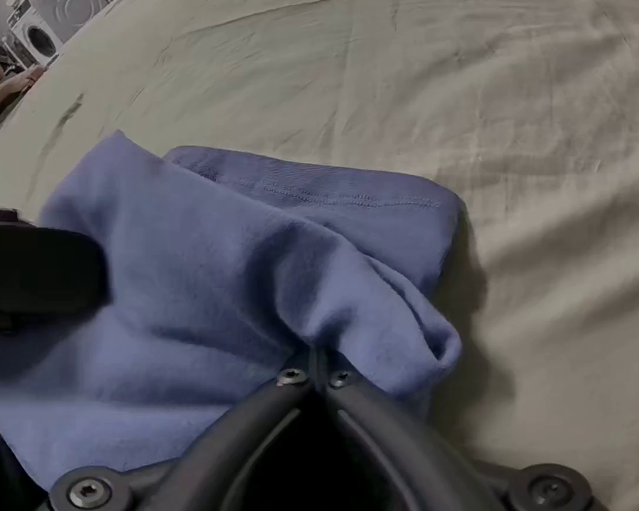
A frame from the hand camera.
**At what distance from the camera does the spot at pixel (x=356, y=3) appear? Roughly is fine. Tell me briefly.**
From the lens, the spot at pixel (x=356, y=3) is about 21 centimetres away.

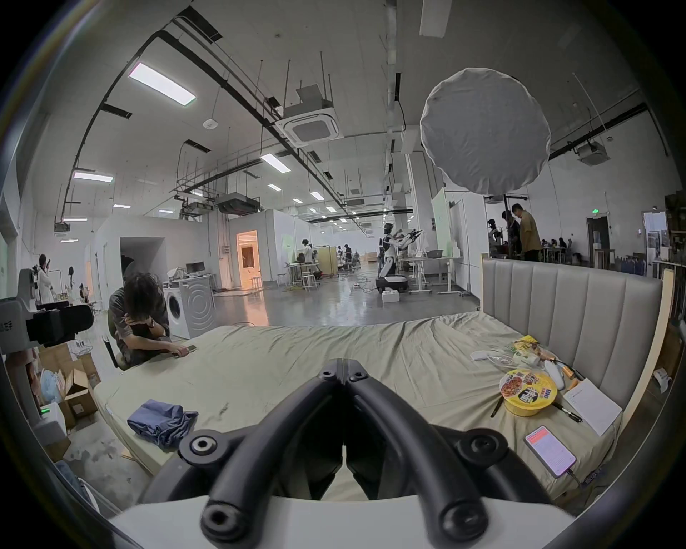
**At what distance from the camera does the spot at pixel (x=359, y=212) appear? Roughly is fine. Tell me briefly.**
From the lens, the spot at pixel (x=359, y=212) is about 750 centimetres away.

